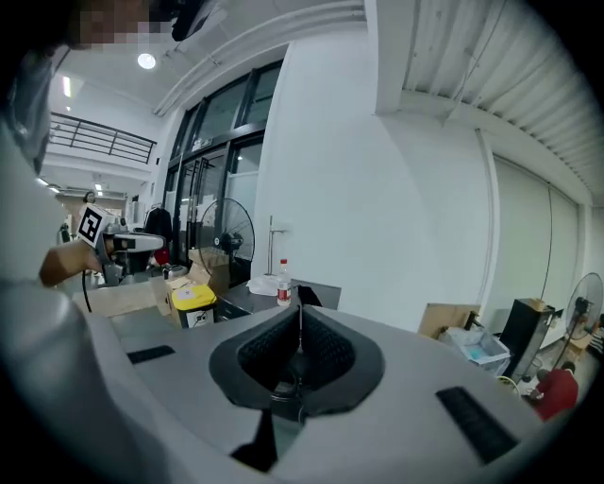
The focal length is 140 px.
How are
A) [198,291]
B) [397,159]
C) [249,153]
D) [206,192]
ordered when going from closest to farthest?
1. [397,159]
2. [198,291]
3. [249,153]
4. [206,192]

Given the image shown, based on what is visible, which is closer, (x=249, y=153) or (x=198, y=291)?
(x=198, y=291)

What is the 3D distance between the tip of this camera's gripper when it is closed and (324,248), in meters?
1.11

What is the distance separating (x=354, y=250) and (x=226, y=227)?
1.15m

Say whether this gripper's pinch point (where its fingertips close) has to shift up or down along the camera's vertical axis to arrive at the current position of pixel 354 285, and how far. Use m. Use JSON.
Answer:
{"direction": "down", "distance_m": 0.352}

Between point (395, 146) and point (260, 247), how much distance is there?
1563mm

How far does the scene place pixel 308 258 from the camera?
1252mm

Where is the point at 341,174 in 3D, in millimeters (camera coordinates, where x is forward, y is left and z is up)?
(1121, -331, 530)

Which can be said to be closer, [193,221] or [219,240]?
[219,240]

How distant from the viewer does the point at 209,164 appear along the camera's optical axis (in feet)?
7.22

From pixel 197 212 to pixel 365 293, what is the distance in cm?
287.2

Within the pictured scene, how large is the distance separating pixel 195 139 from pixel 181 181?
1073 millimetres

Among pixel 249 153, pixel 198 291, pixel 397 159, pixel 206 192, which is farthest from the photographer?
pixel 206 192

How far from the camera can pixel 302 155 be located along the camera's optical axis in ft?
4.04

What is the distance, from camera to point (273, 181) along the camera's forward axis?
1345 mm

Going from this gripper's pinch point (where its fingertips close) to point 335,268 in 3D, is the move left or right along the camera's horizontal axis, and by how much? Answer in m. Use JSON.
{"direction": "right", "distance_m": 0.291}

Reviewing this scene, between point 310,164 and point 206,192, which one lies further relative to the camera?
point 206,192

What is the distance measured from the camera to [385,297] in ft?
3.37

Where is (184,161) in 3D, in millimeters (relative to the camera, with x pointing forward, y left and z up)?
(2438, 2634, 1712)

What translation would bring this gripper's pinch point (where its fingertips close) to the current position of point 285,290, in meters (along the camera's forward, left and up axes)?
(0.521, 0.068, -0.191)

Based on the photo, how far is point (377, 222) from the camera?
104.2 centimetres

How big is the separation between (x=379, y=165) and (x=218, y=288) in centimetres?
213.6

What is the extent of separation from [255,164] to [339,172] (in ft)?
4.45

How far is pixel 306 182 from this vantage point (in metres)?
1.23

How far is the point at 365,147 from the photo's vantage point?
40.78 inches

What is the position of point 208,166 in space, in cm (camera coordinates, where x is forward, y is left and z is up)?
(221.1, 173.8, 130.8)

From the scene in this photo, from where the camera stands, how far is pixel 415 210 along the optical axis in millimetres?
930
